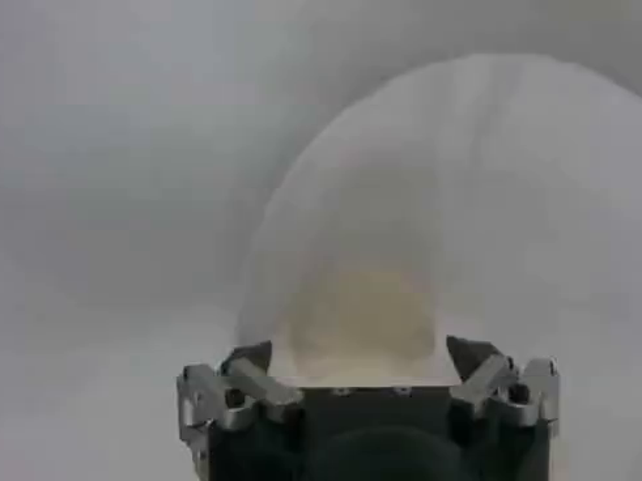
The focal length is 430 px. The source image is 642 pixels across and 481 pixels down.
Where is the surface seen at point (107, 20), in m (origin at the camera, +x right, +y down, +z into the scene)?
(-0.111, -0.115, 0.227)

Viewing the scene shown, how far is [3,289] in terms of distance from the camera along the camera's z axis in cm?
22.5

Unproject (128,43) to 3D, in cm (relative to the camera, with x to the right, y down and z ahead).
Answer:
(-10.1, -10.3, 22.9)

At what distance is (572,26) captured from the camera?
254 mm

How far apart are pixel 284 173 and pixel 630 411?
264 millimetres

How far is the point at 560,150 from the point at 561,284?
0.081 m

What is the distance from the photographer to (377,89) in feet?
0.796

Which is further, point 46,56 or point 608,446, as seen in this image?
point 608,446

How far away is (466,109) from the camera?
0.769 feet

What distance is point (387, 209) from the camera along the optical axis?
0.786 ft

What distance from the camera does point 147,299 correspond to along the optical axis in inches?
9.15

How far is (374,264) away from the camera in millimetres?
241

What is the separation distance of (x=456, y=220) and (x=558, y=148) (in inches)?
2.93

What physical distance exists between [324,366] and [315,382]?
0.39 inches

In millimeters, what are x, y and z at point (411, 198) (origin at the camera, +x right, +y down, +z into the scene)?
(51, -24, 241)

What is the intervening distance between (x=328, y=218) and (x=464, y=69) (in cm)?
11.0

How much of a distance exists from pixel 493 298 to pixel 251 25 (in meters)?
0.208

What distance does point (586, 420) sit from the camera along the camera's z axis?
25.8 centimetres

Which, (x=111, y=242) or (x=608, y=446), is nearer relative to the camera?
(x=111, y=242)

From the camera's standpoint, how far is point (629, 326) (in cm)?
25.7
